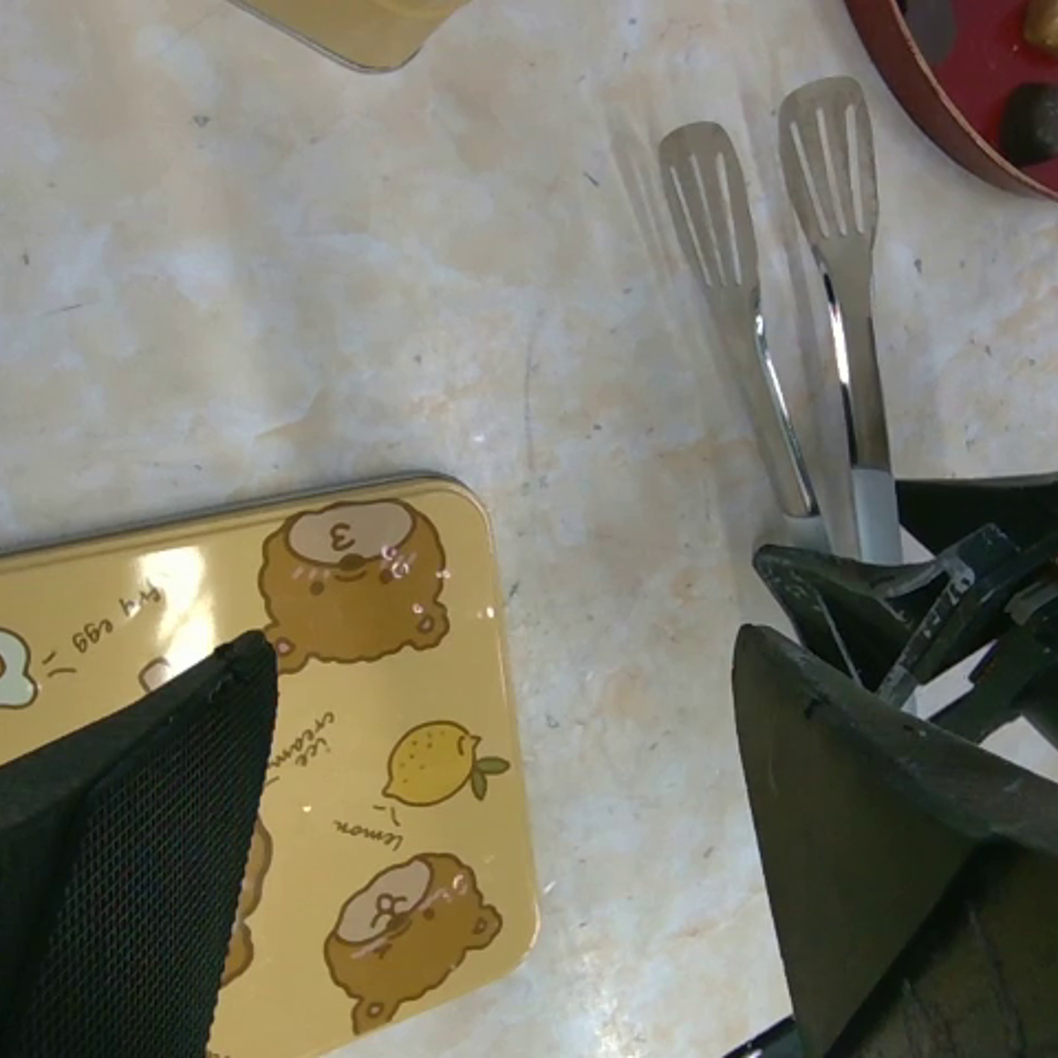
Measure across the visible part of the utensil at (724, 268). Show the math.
Actual size ~ 15.0 cm
Edges: (689, 127), (785, 512)
Apparent size = sqrt((785 - 689)**2 + (512 - 127)**2) = 397 px
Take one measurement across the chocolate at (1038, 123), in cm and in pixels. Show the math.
Actual size ~ 3.3 cm
Edges: (1038, 82), (1038, 164)
Apparent size = 164 - 82 = 82 px
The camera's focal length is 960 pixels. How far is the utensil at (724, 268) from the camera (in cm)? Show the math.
Distance from the camera = focal length * actual size / apparent size = 960 * 15.0 / 397 = 36.3 cm
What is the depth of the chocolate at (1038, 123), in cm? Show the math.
Distance from the camera = focal length * actual size / apparent size = 960 * 3.3 / 82 = 38.6 cm
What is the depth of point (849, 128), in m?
0.37
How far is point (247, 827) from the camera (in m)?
0.13
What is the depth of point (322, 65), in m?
0.29
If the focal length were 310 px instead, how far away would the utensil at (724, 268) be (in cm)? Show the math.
Distance from the camera = focal length * actual size / apparent size = 310 * 15.0 / 397 = 11.7 cm
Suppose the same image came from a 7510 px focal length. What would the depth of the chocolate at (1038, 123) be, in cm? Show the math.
Distance from the camera = focal length * actual size / apparent size = 7510 * 3.3 / 82 = 302.2 cm
